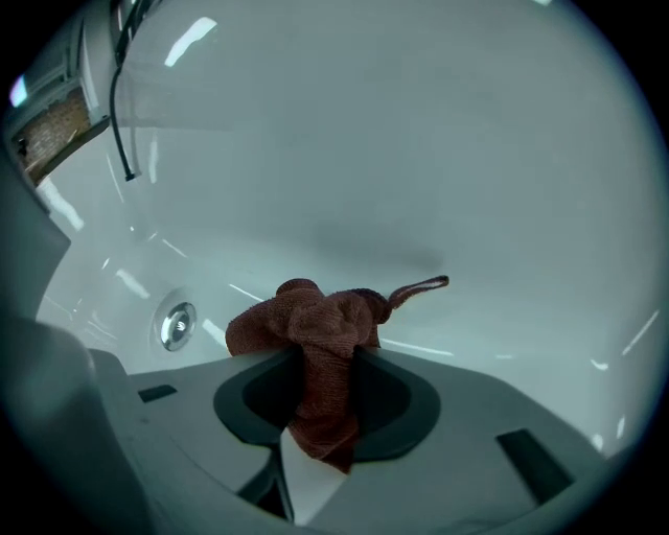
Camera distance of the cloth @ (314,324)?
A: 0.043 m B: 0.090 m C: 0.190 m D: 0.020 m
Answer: B
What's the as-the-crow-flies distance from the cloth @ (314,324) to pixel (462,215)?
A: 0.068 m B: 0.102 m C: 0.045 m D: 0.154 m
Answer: D
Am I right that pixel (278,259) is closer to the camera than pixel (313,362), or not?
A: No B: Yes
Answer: A
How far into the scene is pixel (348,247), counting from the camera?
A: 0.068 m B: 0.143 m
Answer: B
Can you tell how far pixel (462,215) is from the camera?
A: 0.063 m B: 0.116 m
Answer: B
